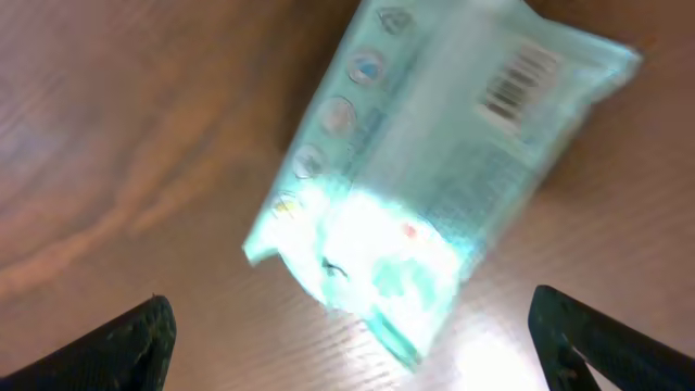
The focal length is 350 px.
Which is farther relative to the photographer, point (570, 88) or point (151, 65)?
point (151, 65)

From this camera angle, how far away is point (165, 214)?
169mm

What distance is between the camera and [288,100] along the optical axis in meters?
0.143

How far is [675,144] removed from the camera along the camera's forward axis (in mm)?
114

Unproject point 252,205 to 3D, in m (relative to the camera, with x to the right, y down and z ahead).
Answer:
(-0.041, 0.005, 0.156)

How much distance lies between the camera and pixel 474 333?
142mm

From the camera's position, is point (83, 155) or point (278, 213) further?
point (83, 155)

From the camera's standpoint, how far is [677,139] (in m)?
0.113

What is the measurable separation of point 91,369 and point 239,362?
120 mm

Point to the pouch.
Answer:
[436, 163]

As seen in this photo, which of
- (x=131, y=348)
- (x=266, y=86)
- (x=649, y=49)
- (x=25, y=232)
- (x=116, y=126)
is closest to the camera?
(x=131, y=348)

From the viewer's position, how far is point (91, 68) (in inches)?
6.44

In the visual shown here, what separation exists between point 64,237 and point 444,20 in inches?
8.41

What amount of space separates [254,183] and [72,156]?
0.102 meters

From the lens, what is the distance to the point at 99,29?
159mm

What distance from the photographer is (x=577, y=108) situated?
11.4 centimetres

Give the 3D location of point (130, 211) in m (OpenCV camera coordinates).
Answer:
(-0.106, 0.009, 0.174)

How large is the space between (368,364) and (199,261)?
93 millimetres
